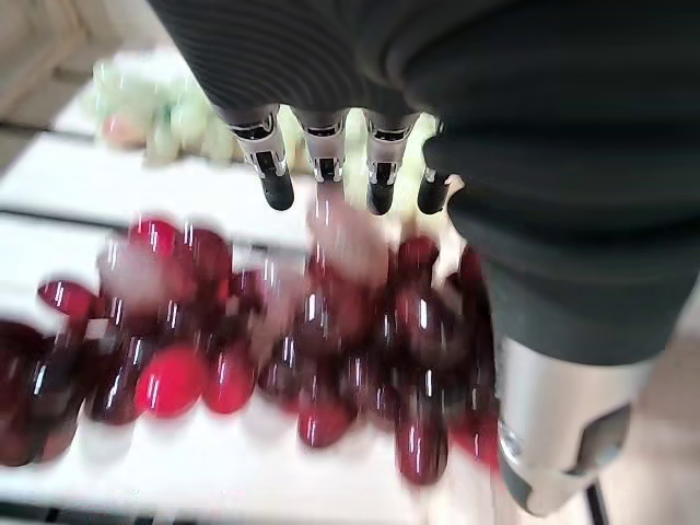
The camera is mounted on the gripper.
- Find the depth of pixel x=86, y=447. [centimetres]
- I'd estimate 13.5 cm.
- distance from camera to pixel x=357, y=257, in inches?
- The camera is 4.8 in from pixel x=357, y=257.
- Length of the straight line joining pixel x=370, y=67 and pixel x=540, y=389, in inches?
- approx 2.7 in
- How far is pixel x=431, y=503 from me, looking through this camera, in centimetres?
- 14.1 cm or so.
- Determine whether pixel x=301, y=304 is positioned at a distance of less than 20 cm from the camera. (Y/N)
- Y
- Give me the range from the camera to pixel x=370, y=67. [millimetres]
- Somewhere near 64 mm.
